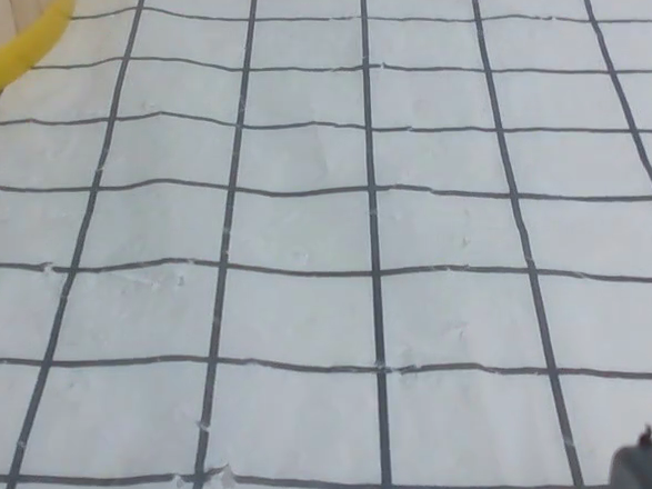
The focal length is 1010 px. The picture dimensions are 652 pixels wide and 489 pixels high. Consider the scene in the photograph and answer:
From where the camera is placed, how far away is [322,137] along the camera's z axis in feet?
1.25

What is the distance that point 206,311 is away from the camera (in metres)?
0.31

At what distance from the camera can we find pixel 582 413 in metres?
0.28

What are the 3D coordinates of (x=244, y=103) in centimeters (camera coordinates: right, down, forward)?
(-3.2, -5.5, 39.8)

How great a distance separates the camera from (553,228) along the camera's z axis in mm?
341

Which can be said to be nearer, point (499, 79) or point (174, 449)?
point (174, 449)

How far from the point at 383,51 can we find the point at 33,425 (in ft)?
0.75

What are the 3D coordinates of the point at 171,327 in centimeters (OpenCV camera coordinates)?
(-4.7, 2.5, 30.4)

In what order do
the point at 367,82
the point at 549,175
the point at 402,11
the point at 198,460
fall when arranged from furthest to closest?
the point at 402,11
the point at 367,82
the point at 549,175
the point at 198,460

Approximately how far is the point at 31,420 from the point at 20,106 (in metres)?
0.16

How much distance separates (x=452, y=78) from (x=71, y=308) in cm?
18.7

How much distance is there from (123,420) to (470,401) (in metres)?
0.10

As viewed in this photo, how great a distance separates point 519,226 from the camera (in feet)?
1.12

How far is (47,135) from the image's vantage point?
381mm

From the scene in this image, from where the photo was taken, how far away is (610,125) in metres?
0.39

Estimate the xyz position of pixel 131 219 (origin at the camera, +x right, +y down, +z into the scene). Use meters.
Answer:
(-0.067, -0.009, 0.344)

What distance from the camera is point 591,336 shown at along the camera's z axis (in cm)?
30.4

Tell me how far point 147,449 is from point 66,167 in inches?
5.38

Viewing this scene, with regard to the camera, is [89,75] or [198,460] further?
[89,75]

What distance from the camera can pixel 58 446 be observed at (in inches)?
10.63

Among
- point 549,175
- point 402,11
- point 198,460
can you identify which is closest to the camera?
point 198,460

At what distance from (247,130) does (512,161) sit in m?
0.10

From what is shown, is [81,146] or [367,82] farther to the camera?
[367,82]
